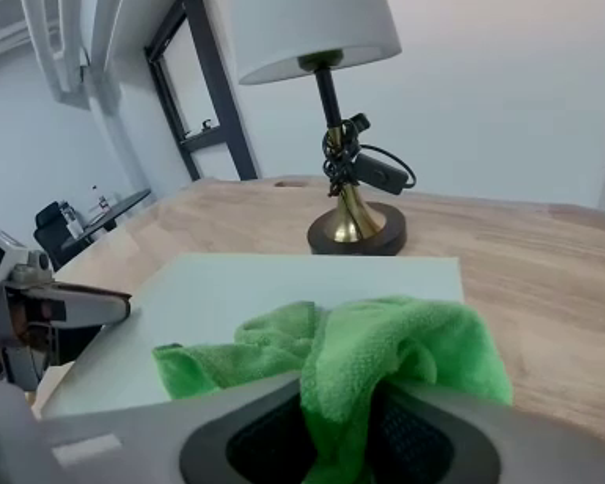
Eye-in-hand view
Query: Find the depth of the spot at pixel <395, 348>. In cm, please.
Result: 7.8 cm
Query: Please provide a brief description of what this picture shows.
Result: A gripper holds a bunched green cloth above a pale board on a wooden table, with a table lamp standing behind it and another robot arm partly visible at the left.
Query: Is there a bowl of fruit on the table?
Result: No, there is no bowl of fruit on the table.
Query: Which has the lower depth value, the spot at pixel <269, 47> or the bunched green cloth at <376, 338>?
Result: the bunched green cloth at <376, 338>
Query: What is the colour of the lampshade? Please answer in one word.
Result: White
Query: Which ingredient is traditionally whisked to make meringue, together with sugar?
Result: Egg whites
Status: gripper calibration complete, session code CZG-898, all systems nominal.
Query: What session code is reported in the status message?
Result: The reported session code is CZG-898.
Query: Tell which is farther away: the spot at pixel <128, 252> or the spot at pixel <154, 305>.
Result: the spot at pixel <128, 252>
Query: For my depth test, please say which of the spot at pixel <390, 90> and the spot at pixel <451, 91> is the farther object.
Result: the spot at pixel <390, 90>
